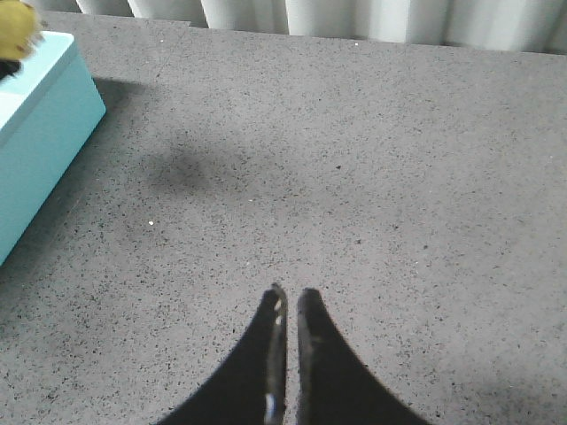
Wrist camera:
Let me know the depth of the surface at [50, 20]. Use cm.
68.5 cm
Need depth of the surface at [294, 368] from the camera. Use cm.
9.4 cm
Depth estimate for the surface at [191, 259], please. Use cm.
41.7 cm
